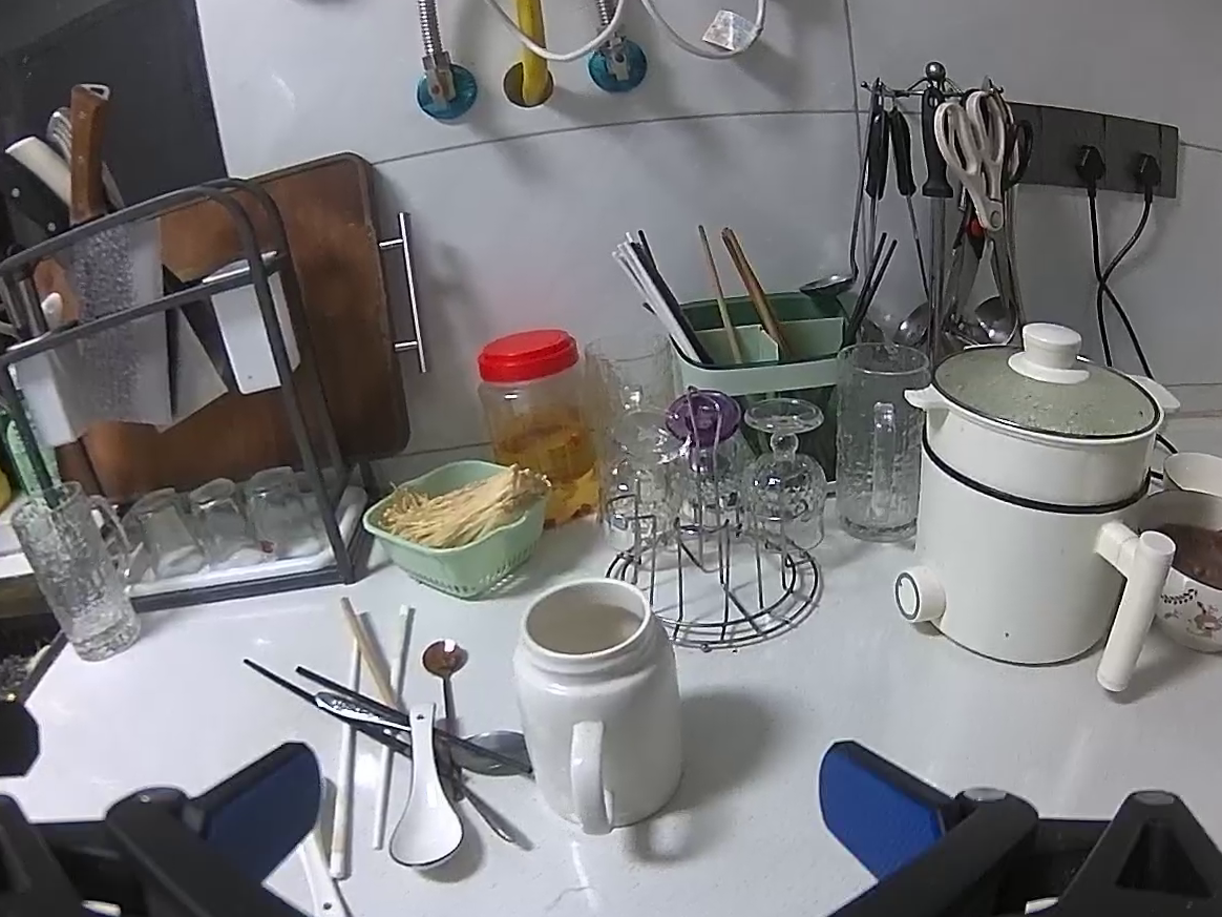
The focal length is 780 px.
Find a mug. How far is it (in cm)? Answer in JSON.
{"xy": [590, 664], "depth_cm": 36.9}
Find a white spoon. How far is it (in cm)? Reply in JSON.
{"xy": [427, 834], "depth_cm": 42.8}
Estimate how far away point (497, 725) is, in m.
0.512
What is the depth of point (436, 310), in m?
0.727
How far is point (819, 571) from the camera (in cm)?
60.3
